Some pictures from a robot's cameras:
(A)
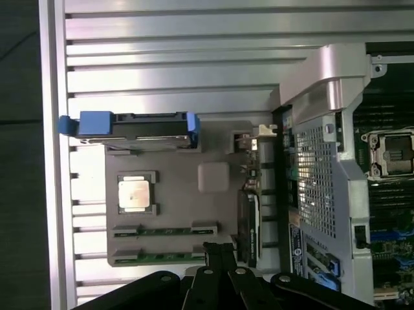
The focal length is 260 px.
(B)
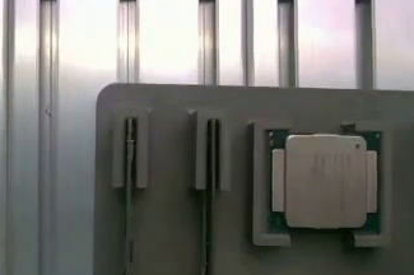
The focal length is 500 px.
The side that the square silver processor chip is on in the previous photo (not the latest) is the left.
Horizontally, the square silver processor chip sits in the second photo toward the right.
